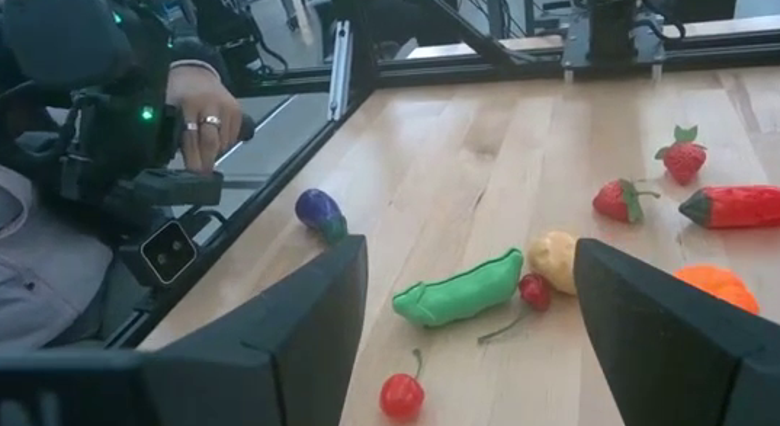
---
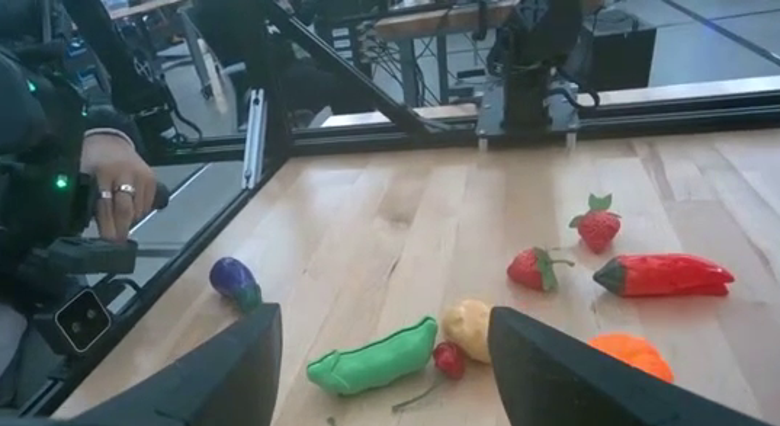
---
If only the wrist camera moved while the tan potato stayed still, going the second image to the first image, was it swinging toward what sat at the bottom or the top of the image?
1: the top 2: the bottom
2
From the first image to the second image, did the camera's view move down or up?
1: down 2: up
2
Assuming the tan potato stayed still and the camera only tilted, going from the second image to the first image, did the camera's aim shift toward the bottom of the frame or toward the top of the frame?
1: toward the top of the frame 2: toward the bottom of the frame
2
